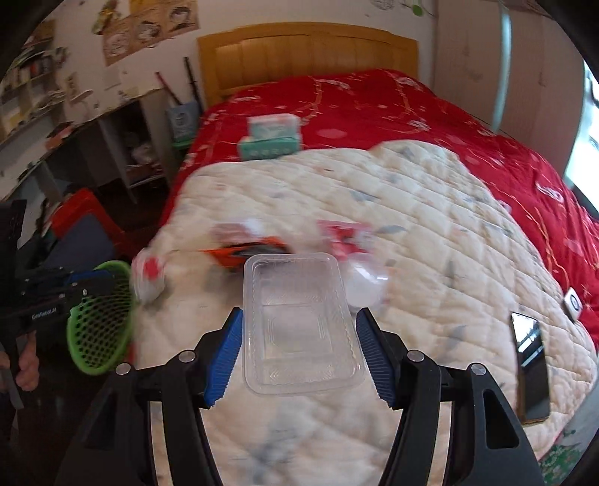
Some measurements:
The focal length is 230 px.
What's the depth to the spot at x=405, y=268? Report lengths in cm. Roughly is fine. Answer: 28 cm
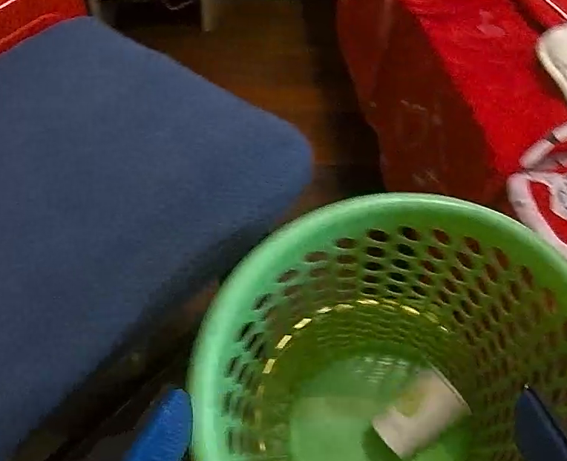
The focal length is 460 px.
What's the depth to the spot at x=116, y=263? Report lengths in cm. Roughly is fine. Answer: 30 cm
